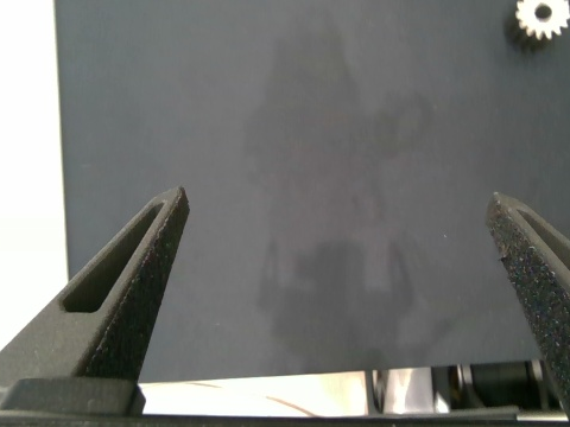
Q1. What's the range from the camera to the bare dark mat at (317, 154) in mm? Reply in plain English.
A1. Estimated at 347 millimeters.

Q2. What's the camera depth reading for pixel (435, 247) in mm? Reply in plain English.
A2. Around 331 millimeters.

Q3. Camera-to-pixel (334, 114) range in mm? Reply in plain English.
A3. The depth is 347 millimeters.

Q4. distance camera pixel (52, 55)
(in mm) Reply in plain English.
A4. Pixel (52, 55) sits about 382 millimeters away.

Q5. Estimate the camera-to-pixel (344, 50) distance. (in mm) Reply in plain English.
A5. 348 millimeters, roughly.

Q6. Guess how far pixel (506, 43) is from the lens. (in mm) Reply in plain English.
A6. Estimated at 330 millimeters.

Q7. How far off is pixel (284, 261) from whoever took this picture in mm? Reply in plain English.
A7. Estimated at 347 millimeters.

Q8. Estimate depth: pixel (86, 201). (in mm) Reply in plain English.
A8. The camera is 371 millimeters from pixel (86, 201).

